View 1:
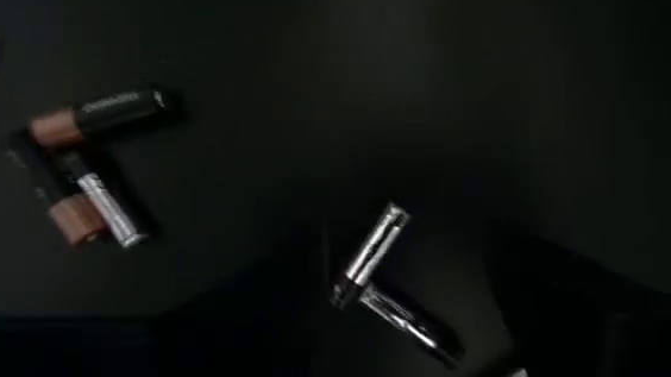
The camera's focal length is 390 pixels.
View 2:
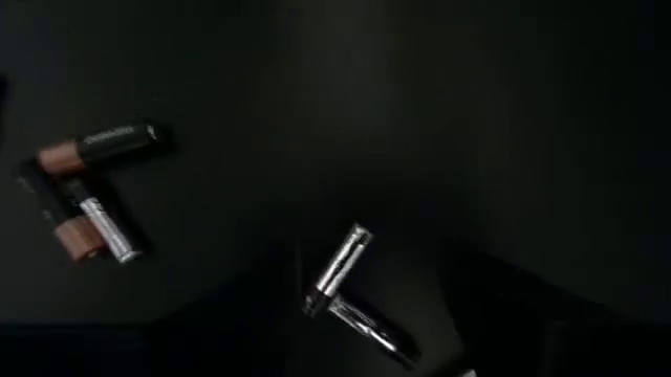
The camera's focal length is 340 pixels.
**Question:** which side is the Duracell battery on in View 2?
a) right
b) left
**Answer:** b

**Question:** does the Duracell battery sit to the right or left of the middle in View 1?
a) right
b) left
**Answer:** b

